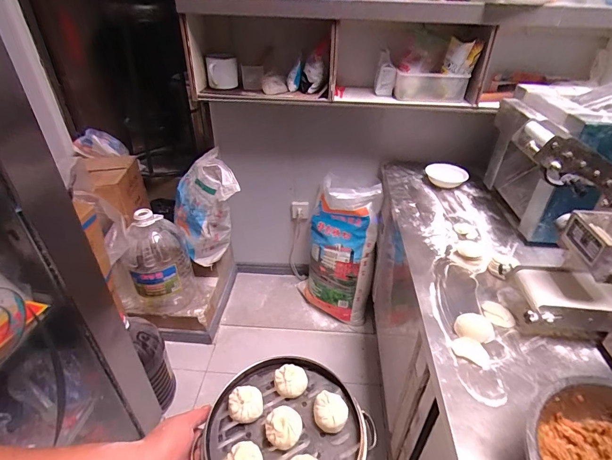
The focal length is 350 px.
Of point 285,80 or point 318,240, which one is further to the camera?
point 318,240

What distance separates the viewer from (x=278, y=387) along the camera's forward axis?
1.487 ft

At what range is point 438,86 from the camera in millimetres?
1314

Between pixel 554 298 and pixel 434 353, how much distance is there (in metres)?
0.32

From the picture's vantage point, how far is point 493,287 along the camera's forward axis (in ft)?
3.19

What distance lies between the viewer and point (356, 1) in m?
1.17

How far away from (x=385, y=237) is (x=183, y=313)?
102.5 cm

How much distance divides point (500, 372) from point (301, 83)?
3.881 feet

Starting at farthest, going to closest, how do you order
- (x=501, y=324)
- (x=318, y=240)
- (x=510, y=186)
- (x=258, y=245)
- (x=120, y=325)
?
(x=258, y=245)
(x=318, y=240)
(x=510, y=186)
(x=120, y=325)
(x=501, y=324)

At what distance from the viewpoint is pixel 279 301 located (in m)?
2.00

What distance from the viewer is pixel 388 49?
128.9 centimetres

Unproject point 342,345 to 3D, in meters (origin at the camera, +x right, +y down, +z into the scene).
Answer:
(0.186, 0.591, 1.795)

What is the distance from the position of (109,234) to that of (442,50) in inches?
59.50

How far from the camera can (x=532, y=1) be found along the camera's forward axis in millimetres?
1068

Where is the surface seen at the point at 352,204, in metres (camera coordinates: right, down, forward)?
(0.205, -0.111, 1.540)

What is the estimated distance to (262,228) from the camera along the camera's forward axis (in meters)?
1.99

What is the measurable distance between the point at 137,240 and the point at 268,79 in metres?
0.85

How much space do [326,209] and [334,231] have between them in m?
0.12

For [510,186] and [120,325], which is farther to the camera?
[510,186]

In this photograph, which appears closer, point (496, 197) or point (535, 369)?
point (535, 369)

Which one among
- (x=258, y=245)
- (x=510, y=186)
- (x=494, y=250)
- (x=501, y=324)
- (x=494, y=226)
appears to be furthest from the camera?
(x=258, y=245)

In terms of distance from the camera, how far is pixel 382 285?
1.73m

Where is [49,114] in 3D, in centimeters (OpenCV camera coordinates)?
(-121.6, -54.6, 165.1)
